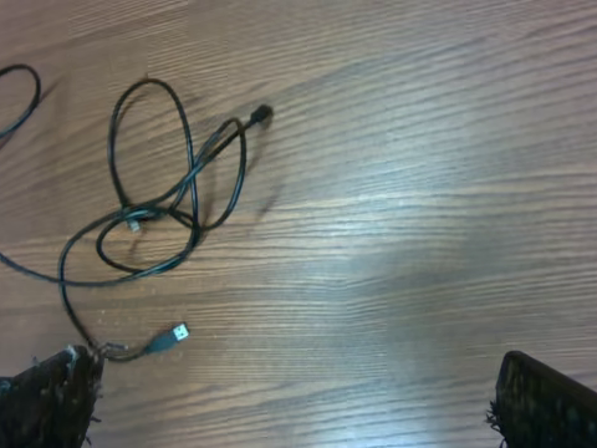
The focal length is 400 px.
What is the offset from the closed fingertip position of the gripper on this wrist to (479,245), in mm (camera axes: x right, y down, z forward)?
(151, -16, 241)

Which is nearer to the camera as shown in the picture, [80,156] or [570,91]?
[570,91]

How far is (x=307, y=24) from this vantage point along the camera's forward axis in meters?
0.374

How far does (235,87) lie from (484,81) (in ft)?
0.738

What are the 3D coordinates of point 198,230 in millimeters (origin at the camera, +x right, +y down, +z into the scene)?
(-97, 7, 396)

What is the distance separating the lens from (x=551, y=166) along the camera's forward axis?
323mm

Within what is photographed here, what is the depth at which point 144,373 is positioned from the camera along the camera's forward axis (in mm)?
414

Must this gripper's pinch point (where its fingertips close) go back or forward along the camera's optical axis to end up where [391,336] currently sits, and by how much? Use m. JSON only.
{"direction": "forward", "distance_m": 0.259}

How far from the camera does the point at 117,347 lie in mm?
422

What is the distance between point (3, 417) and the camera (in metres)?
0.065

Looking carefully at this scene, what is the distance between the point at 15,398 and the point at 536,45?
1.301ft

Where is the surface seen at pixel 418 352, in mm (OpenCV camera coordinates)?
(104, 112, 348)

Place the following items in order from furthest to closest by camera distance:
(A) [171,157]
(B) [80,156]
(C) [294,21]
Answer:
(B) [80,156]
(A) [171,157]
(C) [294,21]

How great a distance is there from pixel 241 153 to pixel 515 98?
0.244 meters

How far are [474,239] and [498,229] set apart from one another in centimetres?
2.0

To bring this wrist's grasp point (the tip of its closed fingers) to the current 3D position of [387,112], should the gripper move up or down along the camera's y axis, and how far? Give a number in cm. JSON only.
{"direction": "up", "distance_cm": 13.3}

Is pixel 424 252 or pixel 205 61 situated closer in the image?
pixel 424 252

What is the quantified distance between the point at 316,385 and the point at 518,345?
0.578ft

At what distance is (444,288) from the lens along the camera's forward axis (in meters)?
0.343

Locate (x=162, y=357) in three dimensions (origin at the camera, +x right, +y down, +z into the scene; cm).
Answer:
(-13.8, 13.5, 40.9)

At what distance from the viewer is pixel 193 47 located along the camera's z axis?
0.402 meters

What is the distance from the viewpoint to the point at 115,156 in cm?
42.4

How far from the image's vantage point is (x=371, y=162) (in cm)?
35.9

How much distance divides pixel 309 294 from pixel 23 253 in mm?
330

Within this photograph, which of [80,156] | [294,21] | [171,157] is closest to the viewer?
[294,21]

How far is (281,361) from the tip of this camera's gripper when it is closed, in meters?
0.299

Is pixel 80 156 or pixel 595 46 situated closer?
pixel 595 46
